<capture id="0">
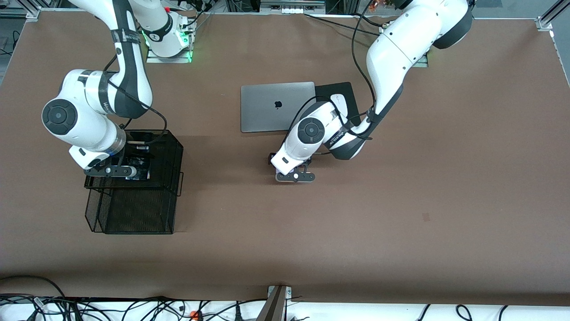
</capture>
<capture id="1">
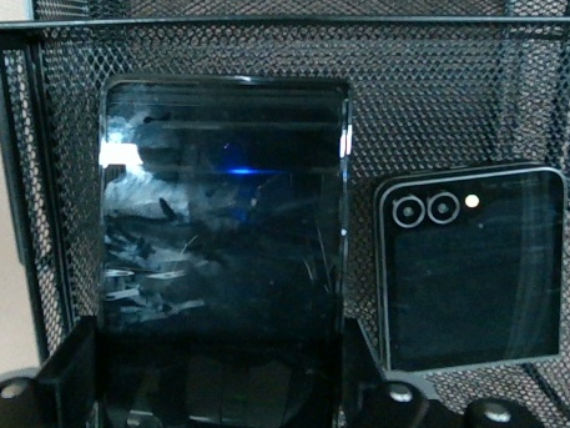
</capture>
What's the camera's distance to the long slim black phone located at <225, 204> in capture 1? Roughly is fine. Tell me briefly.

The long slim black phone located at <225, 204> in capture 1 sits about 14 centimeters away.

